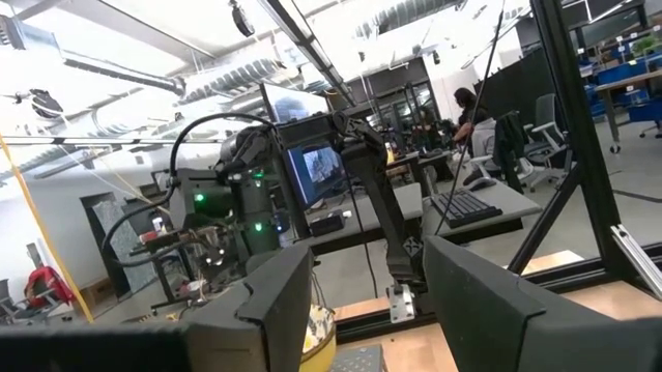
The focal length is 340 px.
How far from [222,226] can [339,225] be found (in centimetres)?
74.7

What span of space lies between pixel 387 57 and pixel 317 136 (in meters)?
5.264

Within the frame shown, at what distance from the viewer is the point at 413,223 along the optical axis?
1042 mm

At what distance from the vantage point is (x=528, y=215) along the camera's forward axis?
948mm

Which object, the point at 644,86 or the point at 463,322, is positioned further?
the point at 644,86

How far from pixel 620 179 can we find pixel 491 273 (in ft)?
14.006

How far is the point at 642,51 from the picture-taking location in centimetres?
371.0

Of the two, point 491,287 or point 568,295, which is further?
point 568,295

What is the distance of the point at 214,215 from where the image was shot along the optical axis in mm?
436

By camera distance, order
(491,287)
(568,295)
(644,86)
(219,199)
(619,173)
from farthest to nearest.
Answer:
(644,86), (619,173), (568,295), (219,199), (491,287)

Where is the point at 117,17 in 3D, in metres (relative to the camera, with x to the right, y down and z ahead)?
(-2.225, -1.760, 3.491)

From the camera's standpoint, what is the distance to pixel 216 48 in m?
4.534

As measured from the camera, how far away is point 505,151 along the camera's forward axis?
3307 millimetres

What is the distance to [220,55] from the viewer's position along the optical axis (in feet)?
15.121

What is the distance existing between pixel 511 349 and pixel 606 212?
0.725 metres

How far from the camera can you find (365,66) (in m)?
5.360

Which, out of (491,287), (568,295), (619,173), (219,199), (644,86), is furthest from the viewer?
(644,86)

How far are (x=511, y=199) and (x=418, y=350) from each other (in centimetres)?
67.9

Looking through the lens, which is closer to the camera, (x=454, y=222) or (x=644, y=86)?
(x=454, y=222)

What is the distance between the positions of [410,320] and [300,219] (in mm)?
551

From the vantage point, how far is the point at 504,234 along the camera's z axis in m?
1.014

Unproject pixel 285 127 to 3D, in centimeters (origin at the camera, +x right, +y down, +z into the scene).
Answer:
(-7.0, -8.9, 51.9)

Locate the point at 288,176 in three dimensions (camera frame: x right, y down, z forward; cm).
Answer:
(-14.2, -3.1, 112.4)
